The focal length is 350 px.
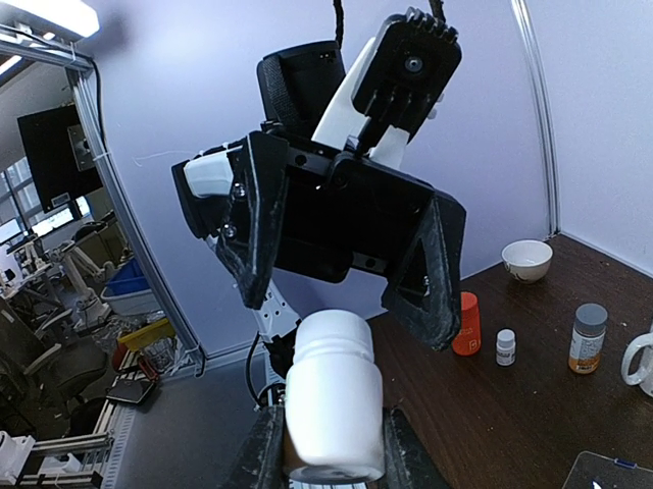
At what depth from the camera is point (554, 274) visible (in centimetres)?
67.3

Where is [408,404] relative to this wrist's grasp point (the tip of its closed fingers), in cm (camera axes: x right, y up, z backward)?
(12.3, -20.9, -41.6)

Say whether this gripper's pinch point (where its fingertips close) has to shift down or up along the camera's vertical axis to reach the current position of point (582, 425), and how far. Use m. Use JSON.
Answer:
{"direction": "down", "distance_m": 0.204}

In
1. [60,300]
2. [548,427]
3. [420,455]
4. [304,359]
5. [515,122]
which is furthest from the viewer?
[60,300]

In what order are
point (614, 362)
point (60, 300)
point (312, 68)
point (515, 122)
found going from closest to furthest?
point (312, 68) → point (614, 362) → point (515, 122) → point (60, 300)

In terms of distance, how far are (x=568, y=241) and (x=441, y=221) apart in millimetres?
840

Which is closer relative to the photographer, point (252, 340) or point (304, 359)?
point (304, 359)

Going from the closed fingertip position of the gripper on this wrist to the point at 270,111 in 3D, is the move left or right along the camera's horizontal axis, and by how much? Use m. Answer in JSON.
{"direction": "left", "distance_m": 0.049}

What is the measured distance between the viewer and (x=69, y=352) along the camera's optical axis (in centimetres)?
156.9

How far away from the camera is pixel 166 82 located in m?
0.576

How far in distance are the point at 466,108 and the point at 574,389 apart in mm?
621

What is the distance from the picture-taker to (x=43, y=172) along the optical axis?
0.560 metres

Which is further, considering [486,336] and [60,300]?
[60,300]

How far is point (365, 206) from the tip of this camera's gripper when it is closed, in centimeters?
10.8

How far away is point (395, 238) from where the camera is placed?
184mm

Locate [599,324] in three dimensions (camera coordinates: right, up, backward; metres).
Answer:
(0.379, -0.117, -0.378)

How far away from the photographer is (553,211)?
0.841 meters

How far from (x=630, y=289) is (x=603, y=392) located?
0.288m

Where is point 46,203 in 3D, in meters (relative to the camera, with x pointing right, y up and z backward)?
(-0.617, 0.083, -0.570)

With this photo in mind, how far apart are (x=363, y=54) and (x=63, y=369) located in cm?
210.3

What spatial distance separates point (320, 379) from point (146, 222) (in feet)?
2.263

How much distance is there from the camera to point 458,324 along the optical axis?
0.111 metres

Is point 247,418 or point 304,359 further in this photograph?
point 247,418

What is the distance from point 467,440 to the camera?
410 millimetres

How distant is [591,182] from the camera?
2.214 ft

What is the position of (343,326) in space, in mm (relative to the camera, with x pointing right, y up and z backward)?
(4, -25, -102)

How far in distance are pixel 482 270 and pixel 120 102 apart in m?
0.937
